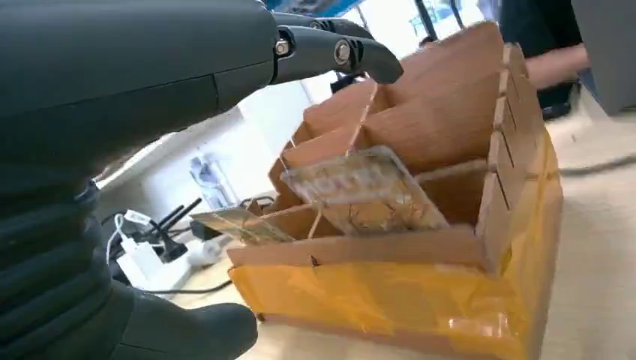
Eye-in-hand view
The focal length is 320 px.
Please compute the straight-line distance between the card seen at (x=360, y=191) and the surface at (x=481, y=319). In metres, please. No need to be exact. 0.07 metres
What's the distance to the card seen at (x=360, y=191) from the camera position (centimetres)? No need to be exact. Depth: 13 centimetres.
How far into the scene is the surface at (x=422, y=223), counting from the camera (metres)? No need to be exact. Looks like 0.13 metres.
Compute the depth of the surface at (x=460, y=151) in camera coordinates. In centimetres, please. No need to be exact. About 21 centimetres.
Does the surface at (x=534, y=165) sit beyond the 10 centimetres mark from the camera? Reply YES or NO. YES
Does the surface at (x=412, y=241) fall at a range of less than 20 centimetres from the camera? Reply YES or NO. YES
